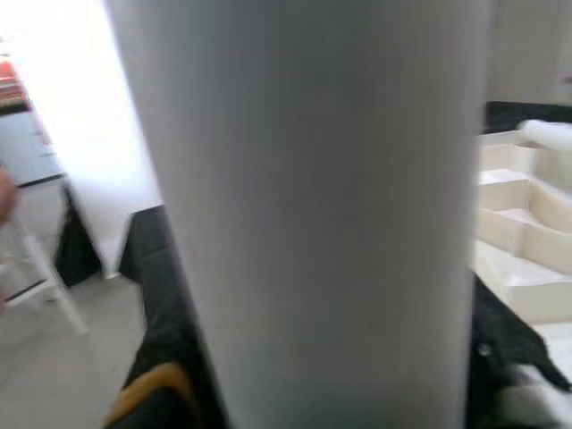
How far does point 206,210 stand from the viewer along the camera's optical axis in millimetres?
64

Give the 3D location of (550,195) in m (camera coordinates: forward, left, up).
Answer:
(0.352, -0.260, 0.015)

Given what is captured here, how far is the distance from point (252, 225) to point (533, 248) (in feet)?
1.087

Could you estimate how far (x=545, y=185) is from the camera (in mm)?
371

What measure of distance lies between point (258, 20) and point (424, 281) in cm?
5.1

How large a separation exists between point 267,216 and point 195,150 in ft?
0.054

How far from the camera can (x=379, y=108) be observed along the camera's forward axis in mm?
55

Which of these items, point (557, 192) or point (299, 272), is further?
point (557, 192)

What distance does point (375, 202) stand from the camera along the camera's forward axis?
5.9 cm

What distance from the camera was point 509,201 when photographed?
38.8 cm

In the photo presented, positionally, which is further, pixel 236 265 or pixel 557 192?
pixel 557 192

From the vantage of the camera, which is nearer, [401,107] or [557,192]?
[401,107]

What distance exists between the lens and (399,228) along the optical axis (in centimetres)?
6.1

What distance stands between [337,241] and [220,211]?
0.82 inches

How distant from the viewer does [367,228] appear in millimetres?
60

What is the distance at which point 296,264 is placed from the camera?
0.062 m

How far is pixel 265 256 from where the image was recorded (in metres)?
0.063

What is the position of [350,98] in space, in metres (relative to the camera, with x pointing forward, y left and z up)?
(0.054, -0.010, 0.017)

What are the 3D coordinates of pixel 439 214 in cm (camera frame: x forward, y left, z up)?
(6.2, -2.7, -0.1)
